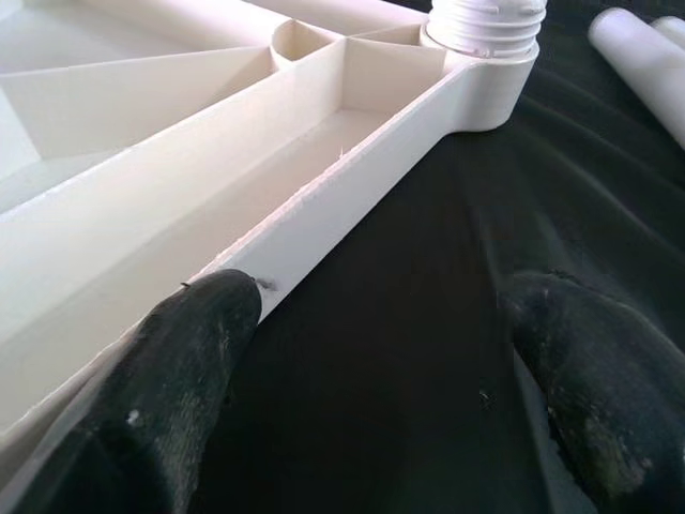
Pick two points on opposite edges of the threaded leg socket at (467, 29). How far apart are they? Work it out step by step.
Actual size ≈ 5.3 cm
Edge pixels: (423, 29), (539, 29)
Apparent size = 539 - 423 = 116 px
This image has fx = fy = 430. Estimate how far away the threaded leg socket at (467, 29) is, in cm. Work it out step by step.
Distance = focal length * actual size / apparent size = 430 * 5.3 / 116 = 19.6 cm
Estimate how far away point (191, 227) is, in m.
0.15
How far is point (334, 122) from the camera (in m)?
0.20
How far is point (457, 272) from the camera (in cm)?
15.5
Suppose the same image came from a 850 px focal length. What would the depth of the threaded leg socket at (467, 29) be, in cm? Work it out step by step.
Distance = focal length * actual size / apparent size = 850 * 5.3 / 116 = 38.8 cm
